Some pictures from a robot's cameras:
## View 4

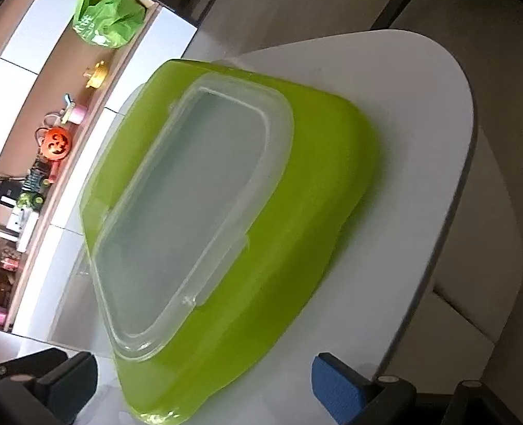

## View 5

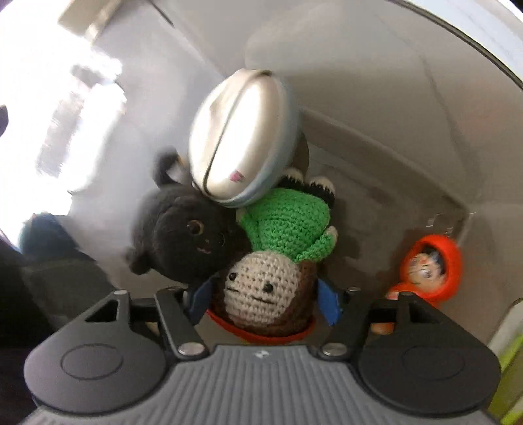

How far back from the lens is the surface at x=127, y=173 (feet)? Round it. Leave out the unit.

1

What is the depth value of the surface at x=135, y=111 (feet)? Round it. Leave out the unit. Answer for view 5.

1

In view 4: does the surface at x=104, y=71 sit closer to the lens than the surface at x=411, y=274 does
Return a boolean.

False

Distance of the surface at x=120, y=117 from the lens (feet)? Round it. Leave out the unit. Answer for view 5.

1

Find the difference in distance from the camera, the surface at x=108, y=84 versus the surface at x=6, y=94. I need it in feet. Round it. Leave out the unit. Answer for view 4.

1

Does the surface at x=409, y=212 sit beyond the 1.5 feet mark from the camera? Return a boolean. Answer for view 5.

False

